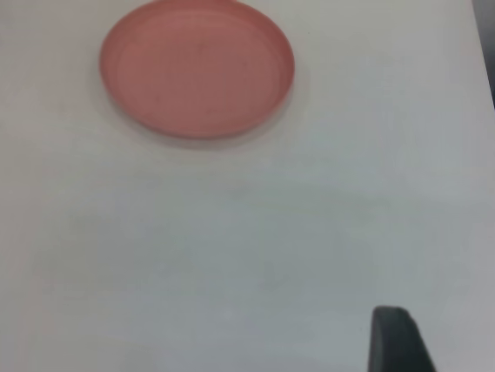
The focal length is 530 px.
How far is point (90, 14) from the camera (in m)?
0.609
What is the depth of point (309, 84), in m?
0.585
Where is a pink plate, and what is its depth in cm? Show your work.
Location: (196, 69)
Edge pixels: (100, 68), (294, 68)
Size in pixels = 294 - 100 = 194 px
Actual size: about 20.6 cm
Depth = focal length * actual size / size in pixels = 530 * 20.6 / 194 = 56.3 cm
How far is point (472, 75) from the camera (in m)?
0.614
